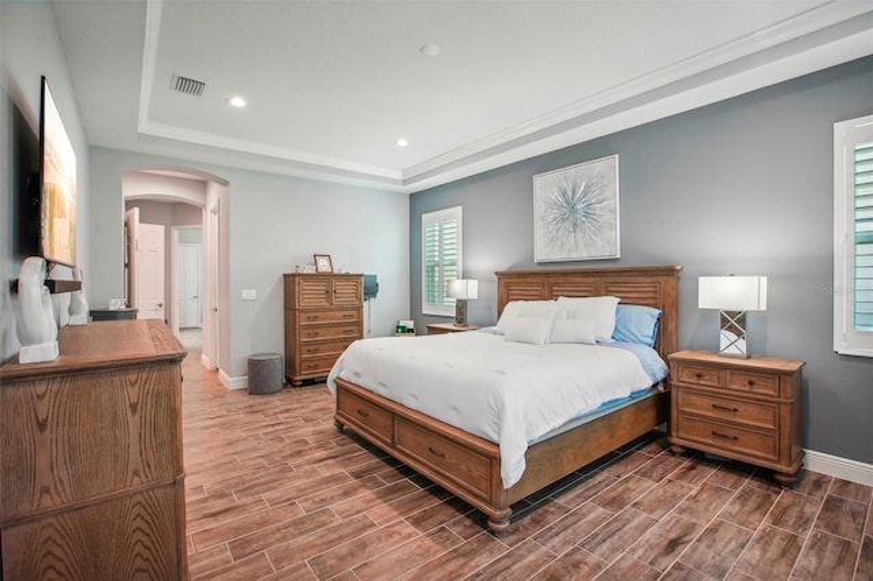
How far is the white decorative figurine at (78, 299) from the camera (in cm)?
258.2
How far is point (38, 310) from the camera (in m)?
1.290
